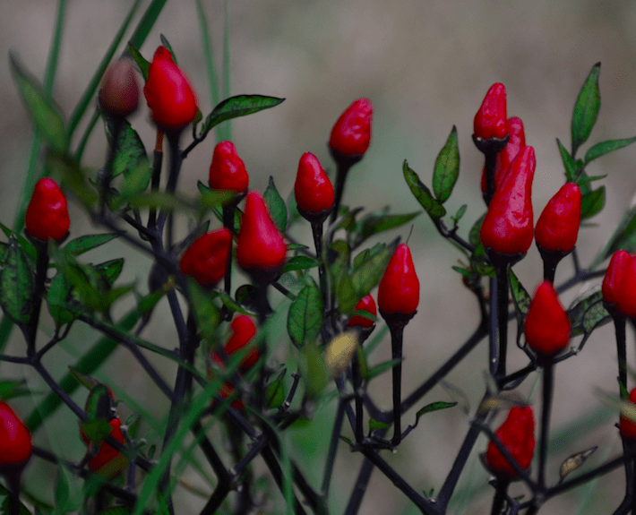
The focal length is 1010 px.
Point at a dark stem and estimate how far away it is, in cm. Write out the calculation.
Pixel: (545, 417)
Edges: (541, 489), (550, 356)
Size in the image = √((550 - 541)² + (489 - 356)²) = 133 px
True size ≈ 3.8 cm
Depth = focal length · true size / size in the image = 1010 · 3.8 / 133 = 28.9 cm
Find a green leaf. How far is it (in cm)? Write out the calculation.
Pixel: (39, 107)
Edges: (9, 54), (64, 150)
Size in the image = √((64 - 9)² + (150 - 54)²) = 111 px
True size ≈ 2.9 cm
Depth = focal length · true size / size in the image = 1010 · 2.9 / 111 = 26.4 cm
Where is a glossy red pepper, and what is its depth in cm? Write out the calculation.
Pixel: (511, 209)
Edges: (501, 253), (527, 146)
Size in the image = √((527 - 501)² + (253 - 146)²) = 110 px
True size ≈ 3.2 cm
Depth = focal length · true size / size in the image = 1010 · 3.2 / 110 = 29.4 cm
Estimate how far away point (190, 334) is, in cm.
30.5
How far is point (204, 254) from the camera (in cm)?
28.9
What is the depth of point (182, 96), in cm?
28.5
